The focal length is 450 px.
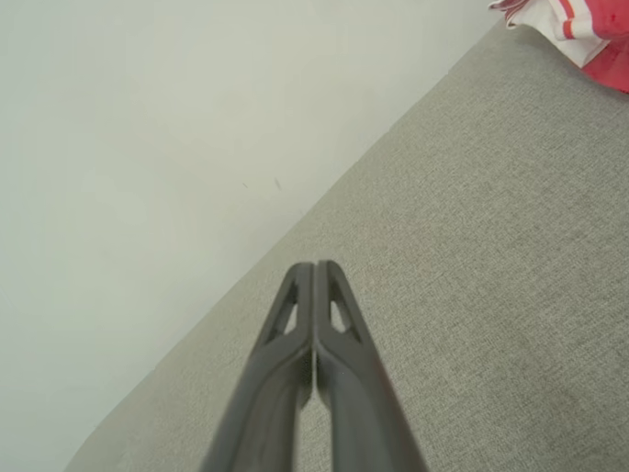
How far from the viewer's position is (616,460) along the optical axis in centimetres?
14.9

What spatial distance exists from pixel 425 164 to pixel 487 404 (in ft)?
0.77

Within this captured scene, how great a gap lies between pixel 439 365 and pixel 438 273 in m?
0.07

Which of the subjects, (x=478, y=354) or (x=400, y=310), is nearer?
(x=478, y=354)

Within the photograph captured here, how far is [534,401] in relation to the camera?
18.1 centimetres

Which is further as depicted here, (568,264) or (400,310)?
(400,310)

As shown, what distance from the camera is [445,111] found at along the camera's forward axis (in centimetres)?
42.1

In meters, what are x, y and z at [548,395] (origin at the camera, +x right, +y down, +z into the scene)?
(0.097, 0.066, 0.178)

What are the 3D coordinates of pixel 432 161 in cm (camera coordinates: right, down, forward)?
(9.9, -6.3, 38.0)

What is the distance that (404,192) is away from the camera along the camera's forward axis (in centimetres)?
38.2

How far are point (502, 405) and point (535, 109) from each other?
21.1cm

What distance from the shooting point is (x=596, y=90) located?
27.2 centimetres

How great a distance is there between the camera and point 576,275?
0.660 feet

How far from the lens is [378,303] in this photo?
302mm

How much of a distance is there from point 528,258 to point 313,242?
257 millimetres

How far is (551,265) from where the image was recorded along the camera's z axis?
214mm

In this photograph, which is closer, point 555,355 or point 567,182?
point 555,355

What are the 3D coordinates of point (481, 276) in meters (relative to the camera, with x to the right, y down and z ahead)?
(0.092, 0.022, 0.244)

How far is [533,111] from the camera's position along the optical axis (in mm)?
309

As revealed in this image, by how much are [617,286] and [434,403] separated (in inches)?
3.85

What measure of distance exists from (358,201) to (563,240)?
241 millimetres
